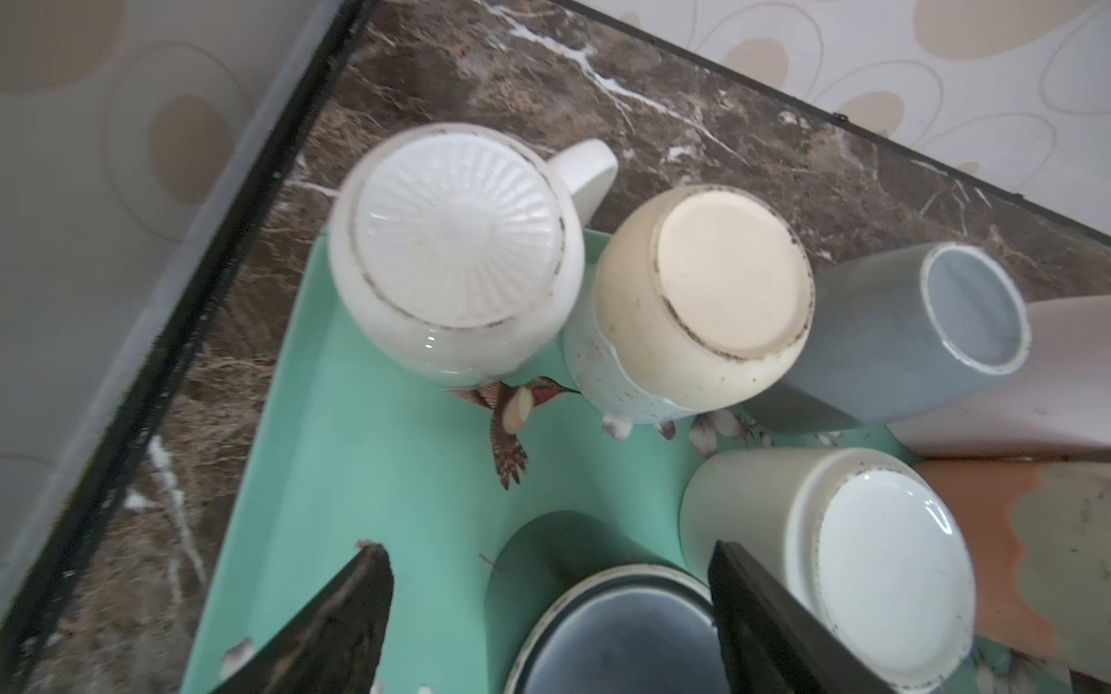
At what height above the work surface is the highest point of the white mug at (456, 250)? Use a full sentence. Measured up from the work surface, the highest point of the white mug at (456, 250) is at 9.2cm.
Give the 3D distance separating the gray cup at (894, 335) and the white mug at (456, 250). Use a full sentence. The gray cup at (894, 335) and the white mug at (456, 250) are 17.2cm apart.
